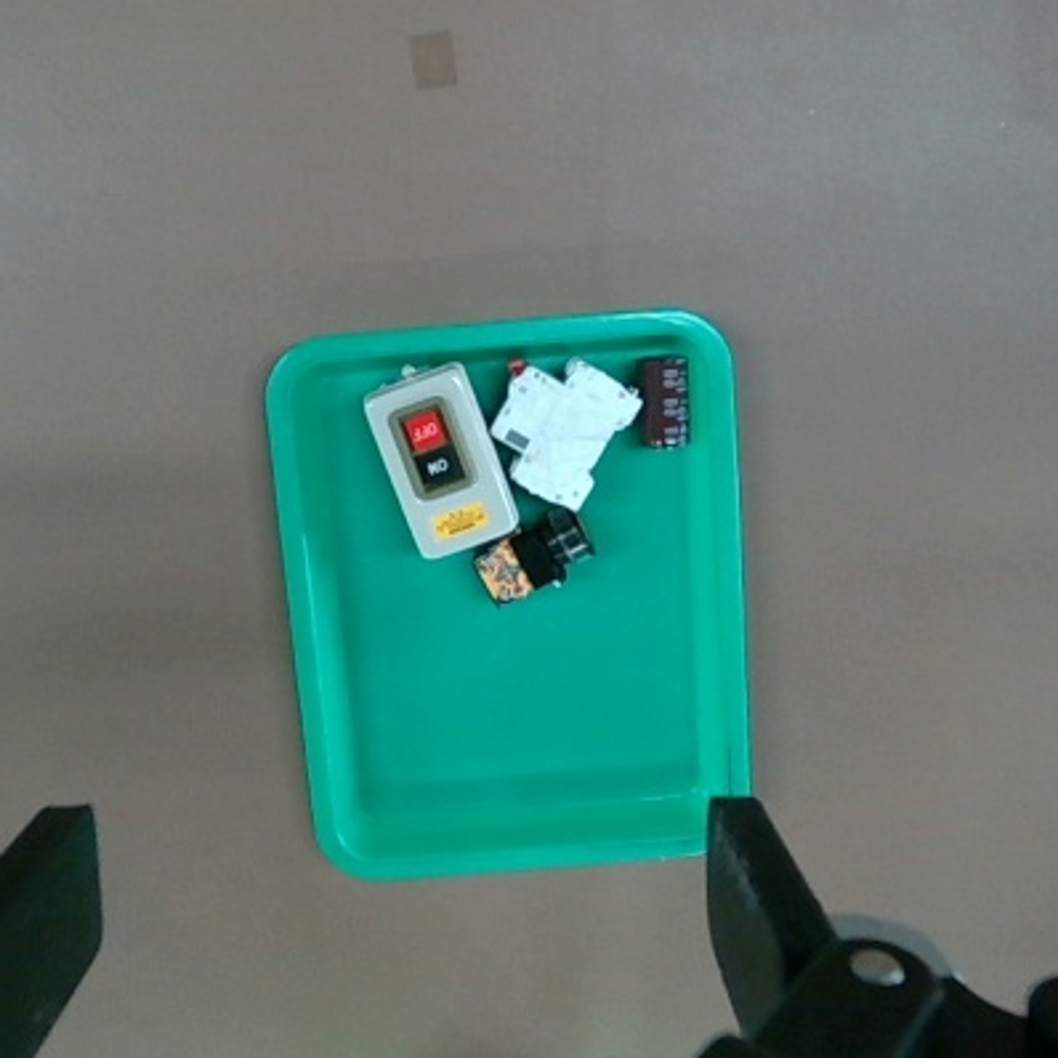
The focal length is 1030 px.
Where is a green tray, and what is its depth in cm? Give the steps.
Pixel: (556, 727)
Edges: (494, 325), (537, 865)
Span in pixels = sqrt((537 - 494)^2 + (865 - 325)^2) = 542 px
Physical span: about 32.9 cm
Depth = focal length * physical span / span in pixels = 1030 * 32.9 / 542 = 62.5 cm
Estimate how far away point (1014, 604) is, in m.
0.63
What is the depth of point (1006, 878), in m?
0.66
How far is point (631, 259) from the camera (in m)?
0.60
